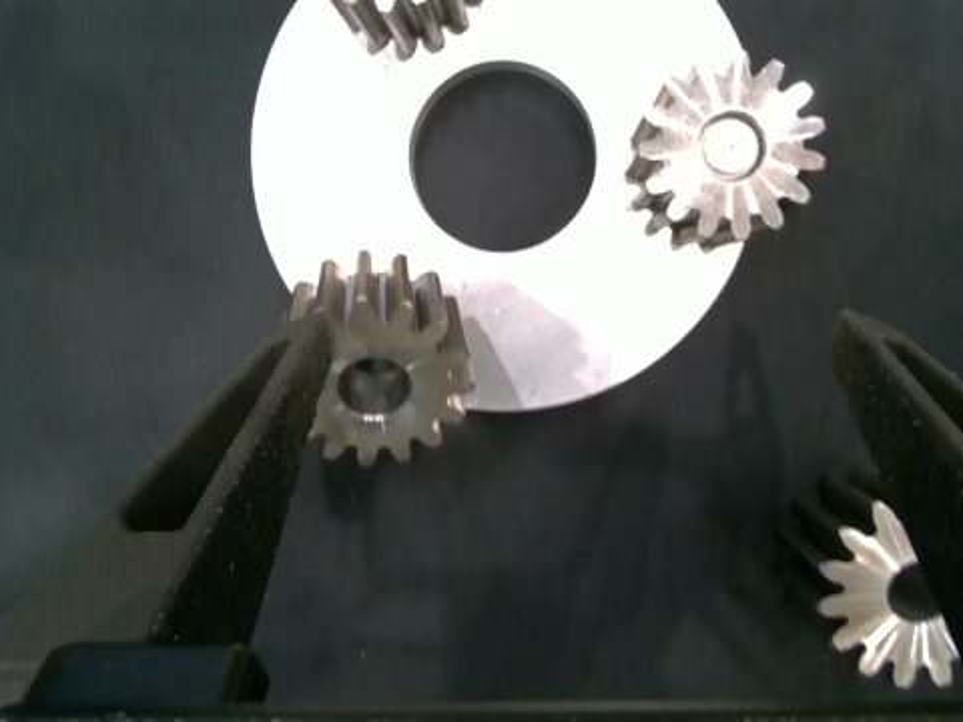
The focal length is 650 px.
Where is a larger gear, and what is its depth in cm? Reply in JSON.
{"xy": [883, 590], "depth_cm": 16.2}
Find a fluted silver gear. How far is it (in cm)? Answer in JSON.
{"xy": [729, 149], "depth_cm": 14.7}
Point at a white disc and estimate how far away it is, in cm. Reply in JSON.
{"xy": [332, 221], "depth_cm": 18.0}
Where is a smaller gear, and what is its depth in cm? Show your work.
Location: (388, 382)
Edges: (366, 252), (401, 460)
Apparent span = √((401 − 366)² + (460 − 252)²) = 211 px
Real span ≈ 5.0 cm
Distance = focal length × real span / apparent span = 650 × 5.0 / 211 = 15.4 cm
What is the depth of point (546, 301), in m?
0.18
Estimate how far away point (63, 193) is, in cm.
18.7
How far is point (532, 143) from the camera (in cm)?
18.1
